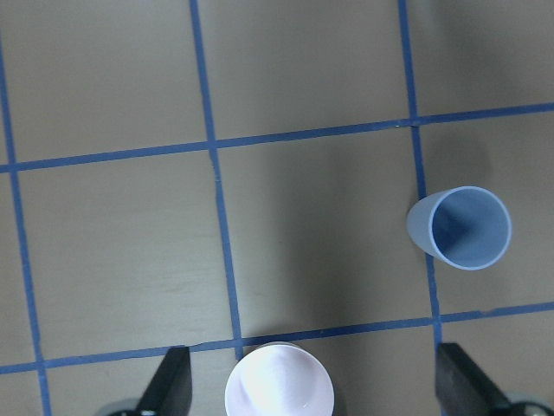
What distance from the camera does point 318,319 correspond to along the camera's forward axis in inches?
19.06

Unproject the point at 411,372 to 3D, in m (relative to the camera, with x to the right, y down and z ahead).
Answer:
(0.160, 0.197, 0.485)

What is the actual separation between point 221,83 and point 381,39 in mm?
198

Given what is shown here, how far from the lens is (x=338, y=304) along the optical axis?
484mm

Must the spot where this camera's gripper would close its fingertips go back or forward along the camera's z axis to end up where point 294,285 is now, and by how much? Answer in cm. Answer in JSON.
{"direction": "forward", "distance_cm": 32.3}

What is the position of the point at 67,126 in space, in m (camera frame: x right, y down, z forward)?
(-0.253, -0.099, 0.480)

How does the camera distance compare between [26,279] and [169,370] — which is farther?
[26,279]

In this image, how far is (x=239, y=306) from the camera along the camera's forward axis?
0.48 m

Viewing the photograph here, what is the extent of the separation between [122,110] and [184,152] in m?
0.09

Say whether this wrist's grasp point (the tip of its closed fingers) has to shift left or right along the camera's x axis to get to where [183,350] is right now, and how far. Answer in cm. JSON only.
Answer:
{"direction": "left", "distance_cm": 4.7}

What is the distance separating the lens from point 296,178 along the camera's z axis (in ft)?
1.58

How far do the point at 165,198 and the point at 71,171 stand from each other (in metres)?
0.12

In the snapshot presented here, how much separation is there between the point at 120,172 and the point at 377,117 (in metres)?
0.32

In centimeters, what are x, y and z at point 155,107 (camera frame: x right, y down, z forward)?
(-14.8, -12.3, 48.0)

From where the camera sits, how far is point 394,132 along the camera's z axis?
0.48 m

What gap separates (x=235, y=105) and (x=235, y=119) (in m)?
0.02

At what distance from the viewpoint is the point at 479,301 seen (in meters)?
0.48

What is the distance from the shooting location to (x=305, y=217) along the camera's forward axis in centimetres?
48.3

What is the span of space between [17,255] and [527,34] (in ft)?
2.19

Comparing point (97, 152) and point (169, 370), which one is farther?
point (97, 152)

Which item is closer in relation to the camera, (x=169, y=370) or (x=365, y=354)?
(x=169, y=370)

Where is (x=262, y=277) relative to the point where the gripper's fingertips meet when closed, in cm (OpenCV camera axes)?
(-3.2, 2.5, 32.3)

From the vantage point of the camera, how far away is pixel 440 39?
480 mm

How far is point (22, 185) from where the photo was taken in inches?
18.94

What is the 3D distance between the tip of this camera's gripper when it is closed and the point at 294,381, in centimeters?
35.4
